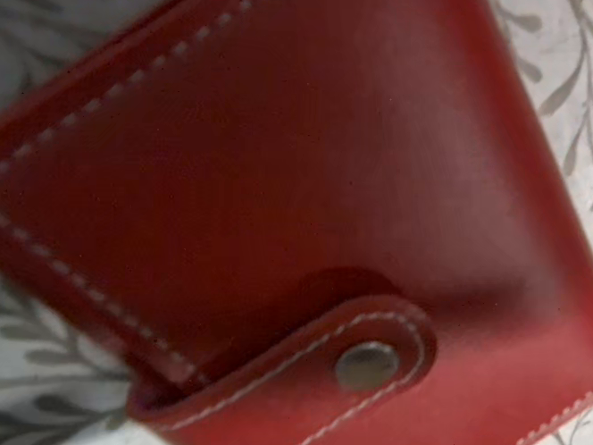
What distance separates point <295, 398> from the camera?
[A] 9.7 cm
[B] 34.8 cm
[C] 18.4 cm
A
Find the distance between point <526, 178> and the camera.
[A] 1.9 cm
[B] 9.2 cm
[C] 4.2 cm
B
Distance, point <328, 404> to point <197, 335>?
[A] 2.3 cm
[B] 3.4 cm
A
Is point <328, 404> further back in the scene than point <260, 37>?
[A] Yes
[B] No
A
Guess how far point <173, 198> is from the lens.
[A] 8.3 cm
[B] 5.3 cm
A
